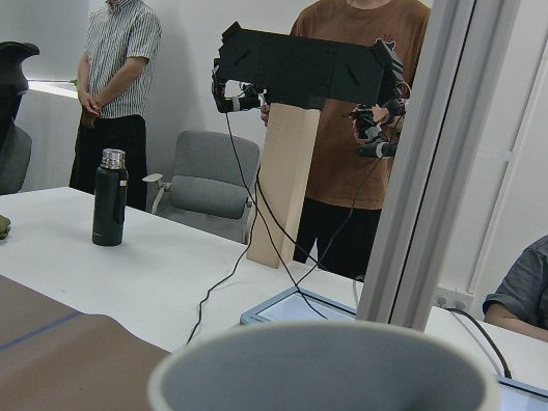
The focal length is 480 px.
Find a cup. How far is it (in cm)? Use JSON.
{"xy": [290, 399], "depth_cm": 15.9}
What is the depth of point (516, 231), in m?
2.152
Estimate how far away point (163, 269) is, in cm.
108.4
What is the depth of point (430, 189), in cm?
39.8
